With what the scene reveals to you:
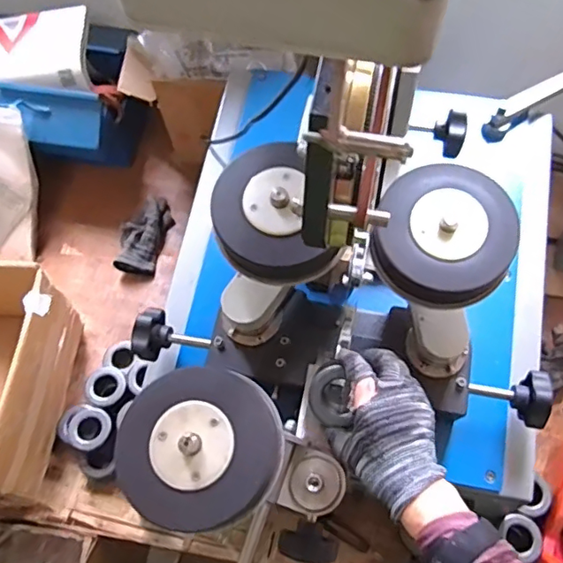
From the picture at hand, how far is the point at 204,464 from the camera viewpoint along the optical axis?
1.471 ft

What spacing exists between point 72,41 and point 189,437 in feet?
2.552

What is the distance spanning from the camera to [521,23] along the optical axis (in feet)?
2.746

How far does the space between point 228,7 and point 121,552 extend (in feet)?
2.990

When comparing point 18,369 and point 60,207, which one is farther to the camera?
point 60,207

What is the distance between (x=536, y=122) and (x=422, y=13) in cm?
71.0

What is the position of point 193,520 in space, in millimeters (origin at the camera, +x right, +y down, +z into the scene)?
(-71, 192, 440)

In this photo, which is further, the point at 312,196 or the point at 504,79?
the point at 504,79

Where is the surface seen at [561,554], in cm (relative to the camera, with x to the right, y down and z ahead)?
(37.4, 36.5, 69.6)

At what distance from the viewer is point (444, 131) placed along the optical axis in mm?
672

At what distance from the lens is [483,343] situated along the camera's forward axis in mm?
692

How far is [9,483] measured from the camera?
73.1 cm

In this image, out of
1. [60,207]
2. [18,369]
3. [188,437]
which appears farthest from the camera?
[60,207]

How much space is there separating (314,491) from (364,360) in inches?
5.52

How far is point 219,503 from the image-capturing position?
44.1 cm

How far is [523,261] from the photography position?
2.375 ft

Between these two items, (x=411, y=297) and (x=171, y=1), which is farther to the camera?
(x=411, y=297)

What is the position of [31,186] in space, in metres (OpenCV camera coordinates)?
(-0.433, -0.165, 0.988)

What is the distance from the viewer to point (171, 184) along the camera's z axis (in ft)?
3.607

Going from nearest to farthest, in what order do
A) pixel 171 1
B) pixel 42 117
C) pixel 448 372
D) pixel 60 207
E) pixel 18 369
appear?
pixel 171 1
pixel 448 372
pixel 18 369
pixel 42 117
pixel 60 207

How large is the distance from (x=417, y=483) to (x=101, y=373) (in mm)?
551

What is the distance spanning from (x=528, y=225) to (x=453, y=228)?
307 millimetres

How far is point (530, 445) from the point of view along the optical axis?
625 millimetres
